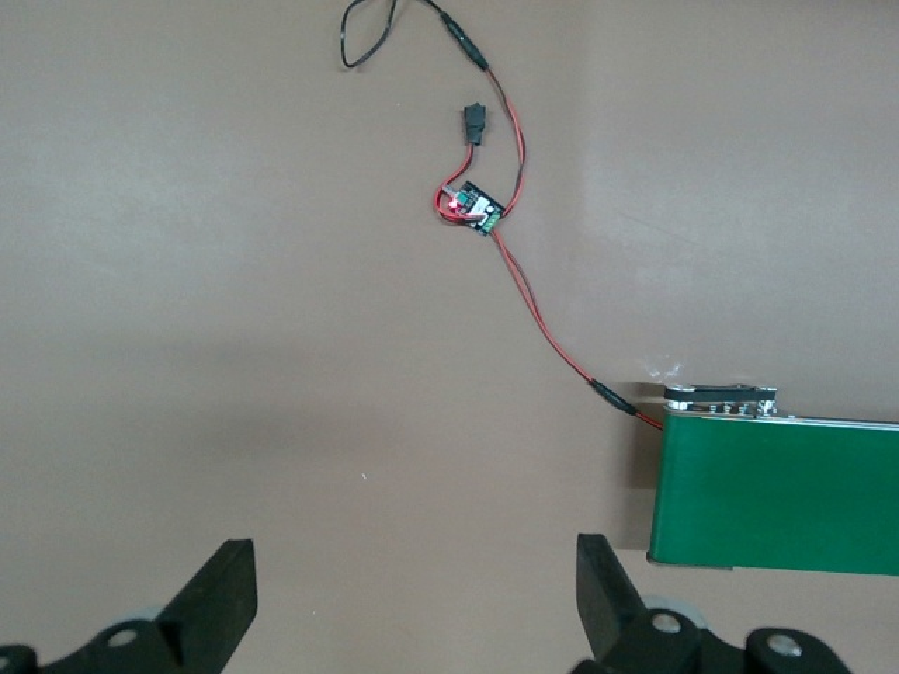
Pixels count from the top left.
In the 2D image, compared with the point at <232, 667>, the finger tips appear higher.
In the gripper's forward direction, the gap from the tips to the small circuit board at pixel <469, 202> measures 0.402m.
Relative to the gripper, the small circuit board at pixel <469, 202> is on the right.
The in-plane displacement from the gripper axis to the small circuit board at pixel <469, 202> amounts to 0.026m to the right and 0.169m up.
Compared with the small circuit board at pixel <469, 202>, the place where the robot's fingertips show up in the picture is lower.
